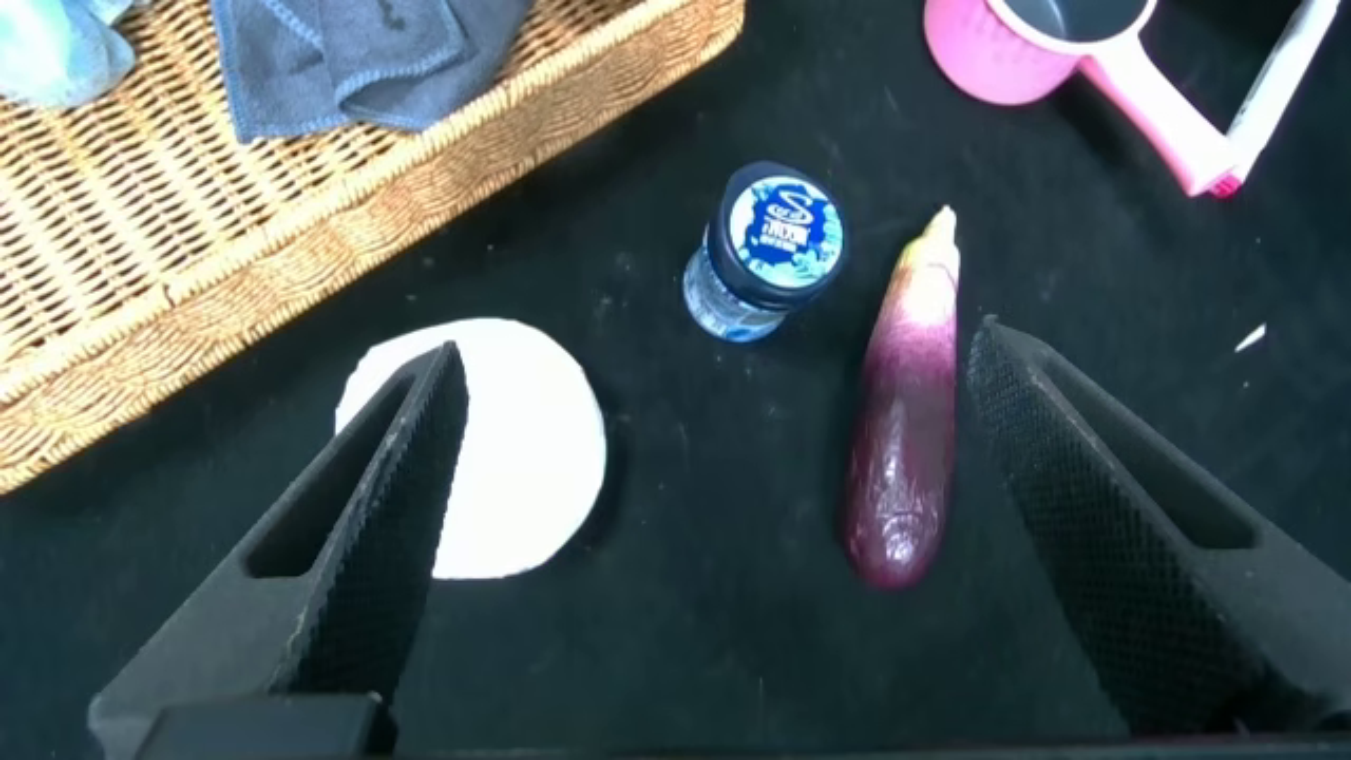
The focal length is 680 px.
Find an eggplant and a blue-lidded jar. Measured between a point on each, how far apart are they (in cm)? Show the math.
Eggplant: pixel (898, 486), depth ≈ 26.4 cm
Blue-lidded jar: pixel (767, 262), depth ≈ 22.7 cm
Difference across the image ≈ 9.8 cm
Depth difference = 26.4 - 22.7 = 3.7 cm
Distance = sqrt(difference across the image^2 + depth difference^2) = sqrt(9.8^2 + 3.7^2) = 10.5 cm
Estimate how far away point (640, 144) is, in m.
0.312
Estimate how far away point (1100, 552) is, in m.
0.086
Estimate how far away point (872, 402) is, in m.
0.278
